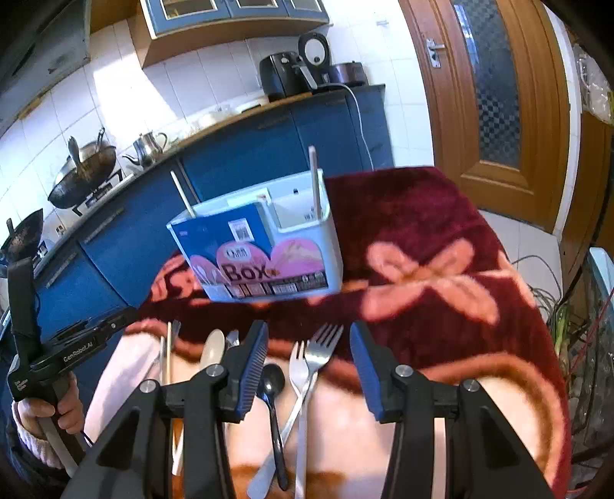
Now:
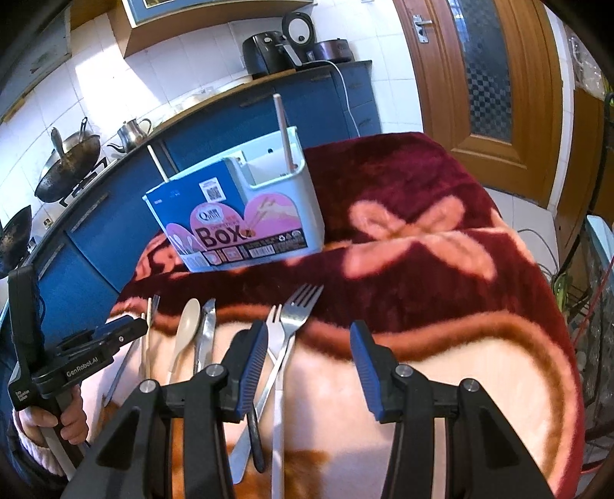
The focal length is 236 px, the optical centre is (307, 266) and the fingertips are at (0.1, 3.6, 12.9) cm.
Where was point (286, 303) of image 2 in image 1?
[308, 341]
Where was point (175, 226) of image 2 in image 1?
[200, 259]
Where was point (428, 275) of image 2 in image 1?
[438, 319]
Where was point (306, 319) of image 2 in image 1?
[329, 358]
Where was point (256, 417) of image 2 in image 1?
[281, 442]
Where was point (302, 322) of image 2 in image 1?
[325, 361]
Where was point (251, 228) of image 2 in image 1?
[276, 268]
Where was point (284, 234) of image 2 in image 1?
[307, 275]
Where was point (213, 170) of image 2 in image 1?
[243, 211]
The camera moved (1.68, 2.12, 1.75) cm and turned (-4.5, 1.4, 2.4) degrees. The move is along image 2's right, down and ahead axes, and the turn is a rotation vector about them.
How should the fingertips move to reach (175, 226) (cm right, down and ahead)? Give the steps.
In image 1: (200, 259)
Lens distortion: too large to triangulate
Depth by eye ≈ 23.0 cm
Right of the camera ≈ -14.7 cm
Down from the camera ≈ -4.4 cm
From the fingertips = (right, down, depth) - fingertips = (-14.7, -4.4, 23.0) - (0.1, 3.6, 12.9) = (-14.8, -8.0, 10.1) cm
Between the fingers? no
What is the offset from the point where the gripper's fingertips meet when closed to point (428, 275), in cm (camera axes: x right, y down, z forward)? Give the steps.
In image 1: (438, 319)
Lens distortion: too large to triangulate
Depth by eye ≈ 17.5 cm
Right of the camera ≈ 9.9 cm
Down from the camera ≈ 0.7 cm
From the fingertips = (right, down, depth) - fingertips = (9.9, 0.7, 17.5) - (0.1, 3.6, 12.9) = (9.8, -2.9, 4.6) cm
Between the fingers? no
